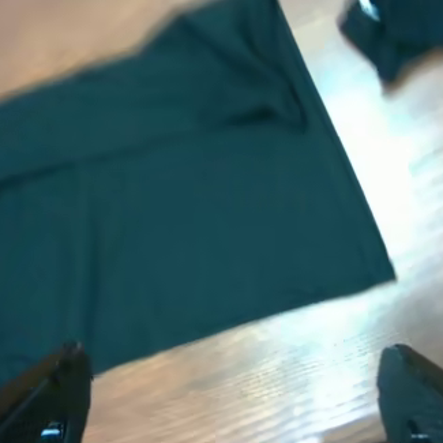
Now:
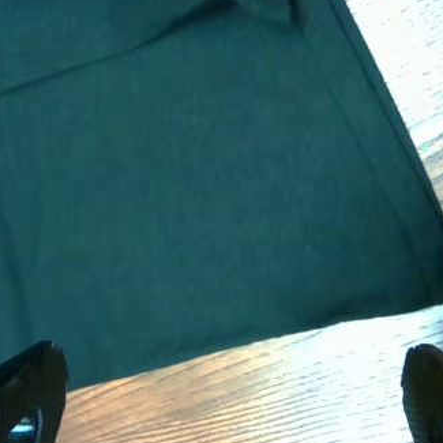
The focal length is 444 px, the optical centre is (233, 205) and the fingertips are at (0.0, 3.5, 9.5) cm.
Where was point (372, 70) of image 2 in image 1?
[344, 156]
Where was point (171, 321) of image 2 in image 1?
[201, 306]
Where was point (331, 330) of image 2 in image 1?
[310, 311]
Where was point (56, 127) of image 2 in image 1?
[148, 175]
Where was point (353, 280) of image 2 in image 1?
[325, 277]
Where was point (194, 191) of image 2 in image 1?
[231, 218]
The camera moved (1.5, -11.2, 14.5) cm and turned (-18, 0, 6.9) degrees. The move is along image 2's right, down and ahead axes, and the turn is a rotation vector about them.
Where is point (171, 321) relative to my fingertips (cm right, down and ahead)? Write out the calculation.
Match in image 1: (201, 306)
Lens distortion: small
With the camera's turn undone = (201, 306) rotated by (18, 0, -6.9) degrees = (205, 168)
Shift in y = 168 - 321 = -153 px
Pixels from centre = 168 - 205 = -37 px
Depth = (focal length * move down - pixels from centre * move ahead) / shift = (444 * (-11.2) - (-37) * 14.5) / (-153) = (-4972.8 - (-536.5)) / (-153) = -4436.3 / (-153) = 29.0 cm
Right of the camera = (x - centre x) * depth / focal length = (171 - 233) * 29.0 / 444 = -4.0 cm
Down from the camera = (y - centre y) * depth / focal length = (321 - 205) * 29.0 / 444 = 7.6 cm
Offset = (right, down, depth) - fingertips = (-4.0, 7.6, 29.0) - (0.0, 3.5, 9.5) = (-4.0, 4.1, 19.5) cm
Between the fingers? no
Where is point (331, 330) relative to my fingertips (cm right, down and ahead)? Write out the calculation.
Match in image 1: (310, 311)
Lens distortion: small
With the camera's turn undone = (310, 311) rotated by (18, 0, -6.9) degrees = (312, 160)
Shift in y = 160 - 330 = -170 px
Pixels from centre = 160 - 205 = -45 px
Depth = (focal length * move down - pixels from centre * move ahead) / shift = (444 * (-11.2) - (-45) * 14.5) / (-170) = (-4972.8 - (-652.5)) / (-170) = -4320.3 / (-170) = 25.4 cm
Right of the camera = (x - centre x) * depth / focal length = (331 - 233) * 25.4 / 444 = 5.6 cm
Down from the camera = (y - centre y) * depth / focal length = (330 - 205) * 25.4 / 444 = 7.2 cm
Offset = (right, down, depth) - fingertips = (5.6, 7.2, 25.4) - (0.0, 3.5, 9.5) = (5.6, 3.7, 15.9) cm
Between the fingers? no
